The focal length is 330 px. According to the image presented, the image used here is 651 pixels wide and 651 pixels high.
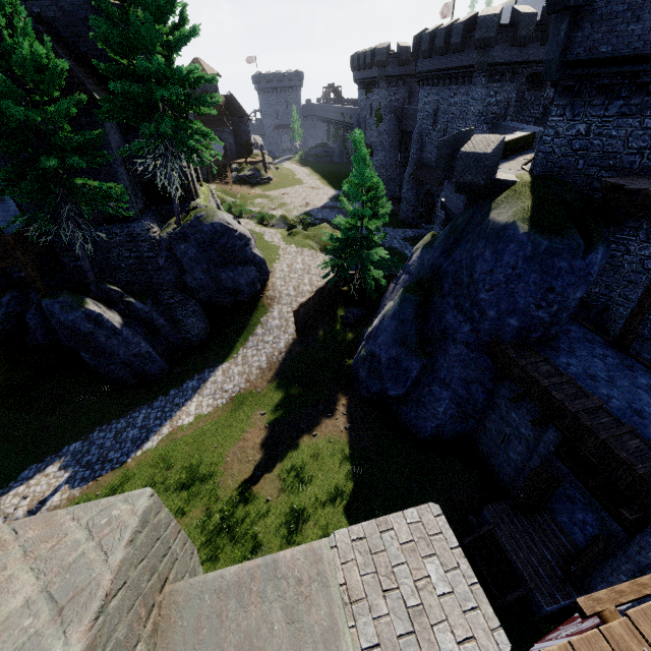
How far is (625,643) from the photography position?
9.19 feet

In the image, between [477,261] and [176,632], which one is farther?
[477,261]

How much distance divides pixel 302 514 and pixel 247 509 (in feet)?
7.38

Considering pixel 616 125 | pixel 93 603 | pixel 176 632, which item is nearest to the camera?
pixel 93 603

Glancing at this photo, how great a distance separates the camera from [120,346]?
17938 mm

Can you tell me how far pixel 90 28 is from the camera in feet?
54.4

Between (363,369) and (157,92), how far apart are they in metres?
15.3

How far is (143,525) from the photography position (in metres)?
2.34

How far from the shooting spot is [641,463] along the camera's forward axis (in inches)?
321

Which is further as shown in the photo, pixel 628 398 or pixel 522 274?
pixel 522 274

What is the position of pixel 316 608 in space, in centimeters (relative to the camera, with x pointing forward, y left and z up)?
(231, 6, -201)

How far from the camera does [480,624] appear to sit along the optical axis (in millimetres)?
2221

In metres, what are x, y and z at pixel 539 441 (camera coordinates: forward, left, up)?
(11.07, -7.28, -3.96)

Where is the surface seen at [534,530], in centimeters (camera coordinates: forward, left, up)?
(1148, -737, -723)

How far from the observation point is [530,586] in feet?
33.4

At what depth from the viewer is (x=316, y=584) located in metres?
2.42

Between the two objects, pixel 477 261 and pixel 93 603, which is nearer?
pixel 93 603

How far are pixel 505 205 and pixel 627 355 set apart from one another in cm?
687

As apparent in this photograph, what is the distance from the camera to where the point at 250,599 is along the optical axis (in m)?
2.37

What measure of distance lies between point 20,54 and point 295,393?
1788 cm

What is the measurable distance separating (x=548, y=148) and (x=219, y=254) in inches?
658

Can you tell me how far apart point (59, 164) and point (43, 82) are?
301 cm

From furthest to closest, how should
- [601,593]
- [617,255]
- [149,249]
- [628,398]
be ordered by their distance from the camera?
[149,249]
[617,255]
[628,398]
[601,593]
